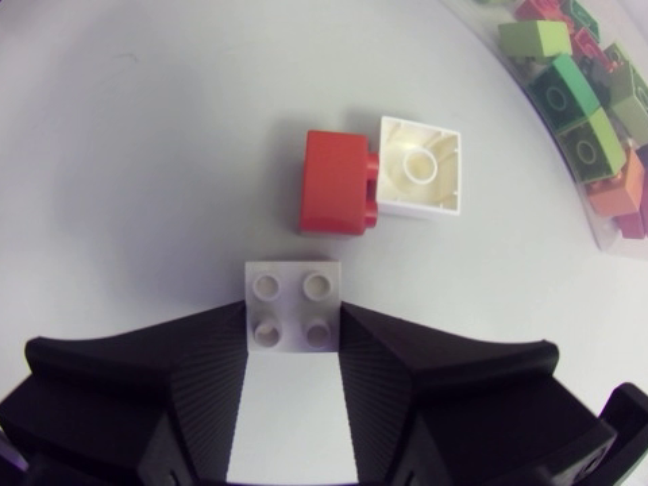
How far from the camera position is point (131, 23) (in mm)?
119

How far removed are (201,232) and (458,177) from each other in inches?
3.97

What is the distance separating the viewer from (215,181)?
0.119 metres

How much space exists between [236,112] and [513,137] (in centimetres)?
13.5

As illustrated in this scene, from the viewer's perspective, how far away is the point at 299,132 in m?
0.121

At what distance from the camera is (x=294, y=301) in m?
0.098

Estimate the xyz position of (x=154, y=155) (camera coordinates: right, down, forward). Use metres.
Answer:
(-0.075, -0.038, 0.117)

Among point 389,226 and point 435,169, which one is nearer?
point 435,169

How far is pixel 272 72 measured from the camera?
122 mm

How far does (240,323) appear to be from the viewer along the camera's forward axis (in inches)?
3.52

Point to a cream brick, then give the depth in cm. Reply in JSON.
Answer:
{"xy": [420, 166], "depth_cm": 10.2}

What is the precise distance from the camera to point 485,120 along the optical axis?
12.7 centimetres

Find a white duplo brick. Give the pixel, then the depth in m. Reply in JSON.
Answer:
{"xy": [293, 307], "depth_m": 0.098}

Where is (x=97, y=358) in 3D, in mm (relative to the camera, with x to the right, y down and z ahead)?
(-35, 19, 36)

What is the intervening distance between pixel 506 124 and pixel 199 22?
168 millimetres

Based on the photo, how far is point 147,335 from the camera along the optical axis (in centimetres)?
5.6

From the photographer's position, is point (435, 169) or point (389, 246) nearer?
point (435, 169)

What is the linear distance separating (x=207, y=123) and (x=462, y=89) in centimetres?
12.2

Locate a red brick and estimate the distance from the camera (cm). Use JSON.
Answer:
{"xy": [336, 182], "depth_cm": 9.1}
